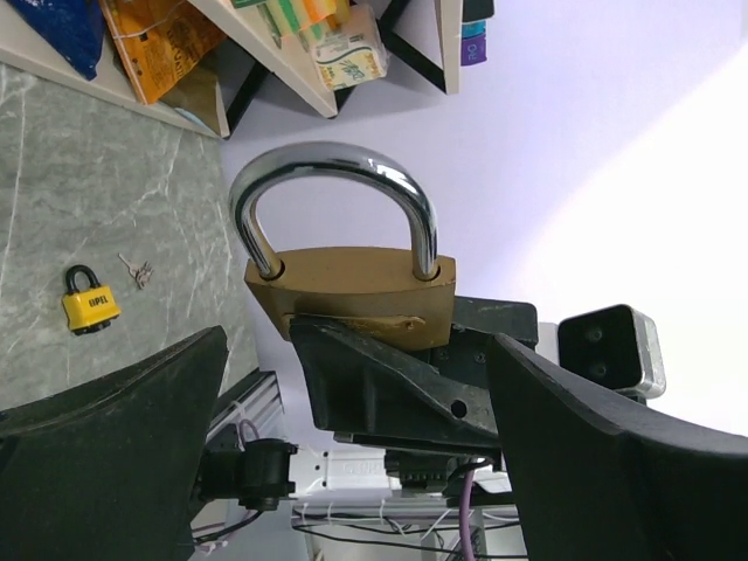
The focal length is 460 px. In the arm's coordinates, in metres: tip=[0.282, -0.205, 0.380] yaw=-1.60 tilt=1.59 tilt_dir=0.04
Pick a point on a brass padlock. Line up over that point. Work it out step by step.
Brass padlock: pixel (393, 295)
Going straight down, the gripper lands at: (327, 341)
Error right in the image ≈ -0.013 m (as if seen from straight overhead; perspective puts the point's pixel right of the landing spot)
Error up in the image ≈ 0.004 m
Image right, in the arm's axes = (cos(yaw), sin(yaw)) = (cos(-1.60), sin(-1.60)) = (-0.029, -1.000)
Image up, in the arm's axes = (-sin(yaw), cos(yaw)) = (1.000, -0.029)
Move = error right · image right + error up · image up = -0.013 · (-0.029, -1.000) + 0.004 · (1.000, -0.029) = (0.004, 0.013) m
New position = tip + move = (0.282, -0.205) + (0.004, 0.013) = (0.286, -0.192) m
Length of the move = √(0.004² + 0.013²) = 0.014 m
Lined up already (within 0.02 m)? 0.014 < 0.02, so yes
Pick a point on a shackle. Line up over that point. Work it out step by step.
Shackle: pixel (359, 164)
Going straight down, the gripper lands at: (327, 341)
Error right in the image ≈ -0.062 m (as if seen from straight overhead; perspective puts the point's pixel right of the landing spot)
Error up in the image ≈ 0.000 m
Image right, in the arm's axes = (cos(yaw), sin(yaw)) = (cos(-1.60), sin(-1.60)) = (-0.029, -1.000)
Image up, in the arm's axes = (-sin(yaw), cos(yaw)) = (1.000, -0.029)
Move = error right · image right + error up · image up = -0.062 · (-0.029, -1.000) + 0.000 · (1.000, -0.029) = (0.002, 0.062) m
New position = tip + move = (0.282, -0.205) + (0.002, 0.062) = (0.284, -0.143) m
Length of the move = √(0.002² + 0.062²) = 0.062 m
Lined up already (within 0.02 m)? 0.062 ≥ 0.02, so no
